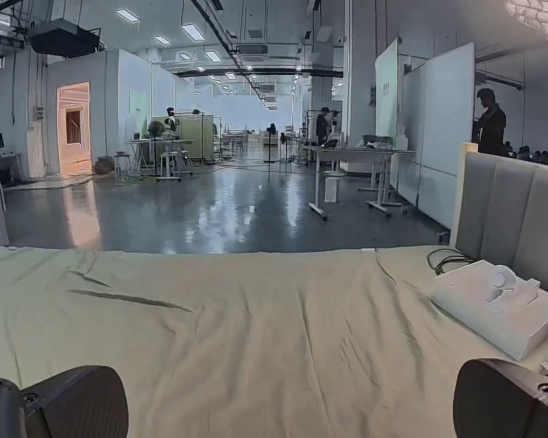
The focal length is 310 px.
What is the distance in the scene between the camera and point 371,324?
607 millimetres

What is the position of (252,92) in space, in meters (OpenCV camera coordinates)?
(-0.531, -3.000, 6.882)

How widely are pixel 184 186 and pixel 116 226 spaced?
6.671ft

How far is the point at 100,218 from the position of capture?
3294 millimetres

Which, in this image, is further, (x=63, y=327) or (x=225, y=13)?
(x=225, y=13)

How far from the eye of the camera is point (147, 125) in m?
6.872

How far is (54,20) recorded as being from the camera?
484.5 centimetres

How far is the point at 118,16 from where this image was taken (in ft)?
19.290

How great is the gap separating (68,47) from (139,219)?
5544 millimetres

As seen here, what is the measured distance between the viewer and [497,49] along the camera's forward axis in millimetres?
5277

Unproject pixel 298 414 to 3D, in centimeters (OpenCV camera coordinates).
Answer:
(3.4, 28.6, 39.1)

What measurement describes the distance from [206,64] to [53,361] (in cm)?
794.3

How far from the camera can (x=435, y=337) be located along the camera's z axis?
21.35 inches

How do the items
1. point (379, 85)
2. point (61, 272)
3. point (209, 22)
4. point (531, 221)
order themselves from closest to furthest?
point (531, 221) < point (61, 272) < point (379, 85) < point (209, 22)

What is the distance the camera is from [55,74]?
19.520ft

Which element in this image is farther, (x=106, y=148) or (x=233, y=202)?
(x=106, y=148)

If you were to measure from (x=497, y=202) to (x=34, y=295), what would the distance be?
53.31 inches

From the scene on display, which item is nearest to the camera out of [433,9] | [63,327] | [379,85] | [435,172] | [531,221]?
[63,327]

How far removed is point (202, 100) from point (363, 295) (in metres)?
7.165

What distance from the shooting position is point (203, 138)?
6667 millimetres

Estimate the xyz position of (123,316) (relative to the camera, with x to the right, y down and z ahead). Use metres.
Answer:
(-0.339, 0.217, 0.616)

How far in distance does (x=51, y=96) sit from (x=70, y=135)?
1.159 meters

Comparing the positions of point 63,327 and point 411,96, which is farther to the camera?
point 411,96
